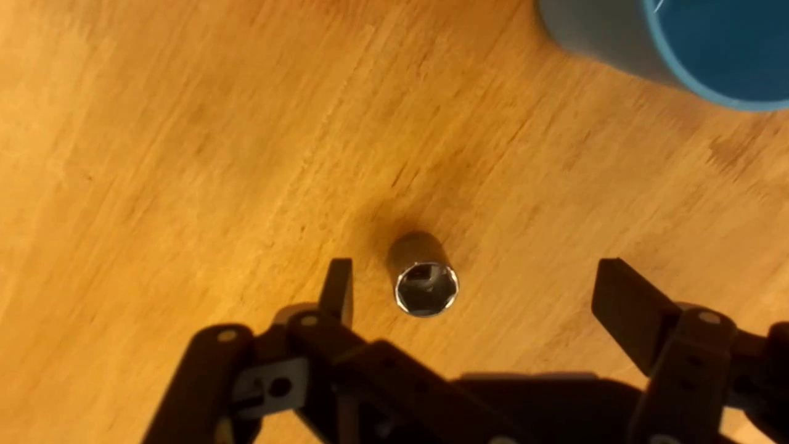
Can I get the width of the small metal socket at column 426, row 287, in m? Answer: 0.024 m.
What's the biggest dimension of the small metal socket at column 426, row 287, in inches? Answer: 1.4 in.
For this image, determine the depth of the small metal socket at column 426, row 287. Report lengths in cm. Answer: 18.5 cm.
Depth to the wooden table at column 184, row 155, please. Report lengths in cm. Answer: 17.7 cm.
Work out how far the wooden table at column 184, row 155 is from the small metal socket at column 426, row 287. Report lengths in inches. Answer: 4.3 in.
